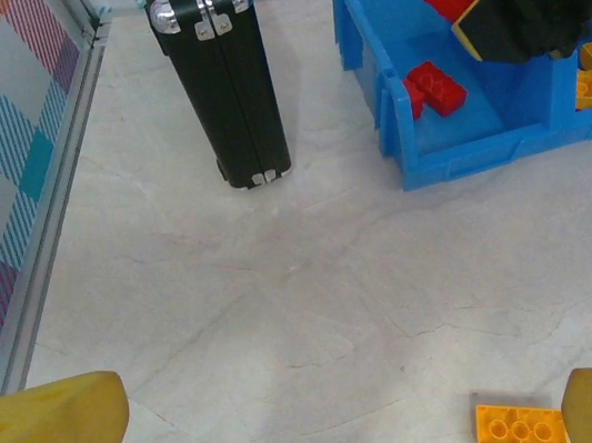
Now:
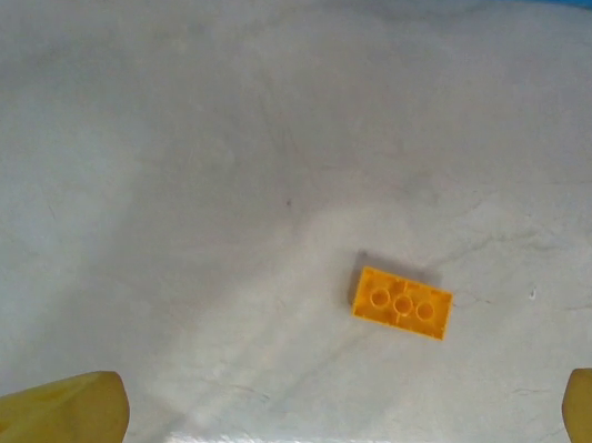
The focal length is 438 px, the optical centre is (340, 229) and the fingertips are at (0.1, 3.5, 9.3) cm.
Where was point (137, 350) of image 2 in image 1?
out of view
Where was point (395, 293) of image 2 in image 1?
[511, 421]
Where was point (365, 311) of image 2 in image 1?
out of view
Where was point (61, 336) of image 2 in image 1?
out of view
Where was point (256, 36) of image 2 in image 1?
[344, 255]
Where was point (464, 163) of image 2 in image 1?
[533, 293]
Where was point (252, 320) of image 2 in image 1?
out of view
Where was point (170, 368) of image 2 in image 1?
out of view
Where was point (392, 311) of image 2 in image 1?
[514, 439]
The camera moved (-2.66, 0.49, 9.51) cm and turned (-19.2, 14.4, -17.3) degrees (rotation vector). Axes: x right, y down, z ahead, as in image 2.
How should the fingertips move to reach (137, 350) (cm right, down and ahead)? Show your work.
Match in image 1: out of view, so can't triangulate
Depth by eye ≈ 25.0 cm
Right of the camera = (x - centre x) · depth / focal length = (137 - 340) · 25.0 / 438 = -11.6 cm
Down from the camera = (y - centre y) · depth / focal length = (350 - 229) · 25.0 / 438 = 6.9 cm
From the fingertips = (right, down, depth) - fingertips = (-11.6, 6.9, 25.0) - (0.1, 3.5, 9.3) = (-11.7, 3.4, 15.7) cm
Would the fingertips close on that exact spot? no
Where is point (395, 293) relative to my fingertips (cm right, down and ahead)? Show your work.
Match in image 1: (511, 421)
Lens distortion: small
Corrected for the turn = (511, 421) rotated by (19.2, -14.4, 17.3) degrees = (350, 280)
Disparity in x = 350 - 395 = -45 px
Pixels from centre = 350 - 340 = 10 px
Depth = (focal length · move right - pixels from centre · move ahead) / disparity = (438 · (-2.66) - 10 · 9.51) / (-45) = (-1165.08 - 95.1) / (-45) = -1260.18 / (-45) = 28.0 cm
Right of the camera = (x - centre x) · depth / focal length = (395 - 340) · 28.0 / 438 = 3.5 cm
Down from the camera = (y - centre y) · depth / focal length = (293 - 229) · 28.0 / 438 = 4.1 cm
From the fingertips = (right, down, depth) - fingertips = (3.5, 4.1, 28.0) - (0.1, 3.5, 9.3) = (3.4, 0.6, 18.7) cm
Would the fingertips close on that exact spot? no
